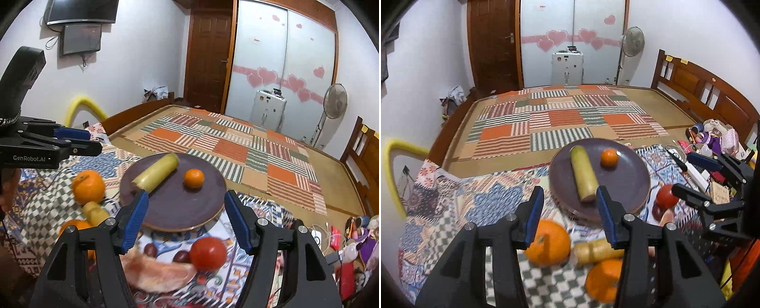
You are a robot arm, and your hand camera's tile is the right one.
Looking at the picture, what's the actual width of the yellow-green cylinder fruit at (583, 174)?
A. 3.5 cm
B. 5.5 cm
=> A
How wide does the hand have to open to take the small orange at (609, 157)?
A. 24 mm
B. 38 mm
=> B
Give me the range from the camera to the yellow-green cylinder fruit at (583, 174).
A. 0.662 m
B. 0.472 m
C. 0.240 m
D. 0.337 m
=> C
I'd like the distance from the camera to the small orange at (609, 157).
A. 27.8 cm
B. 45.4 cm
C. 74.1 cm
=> A
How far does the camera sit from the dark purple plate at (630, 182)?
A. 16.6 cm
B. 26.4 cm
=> B
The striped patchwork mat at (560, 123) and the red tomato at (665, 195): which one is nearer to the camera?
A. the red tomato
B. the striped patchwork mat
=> A
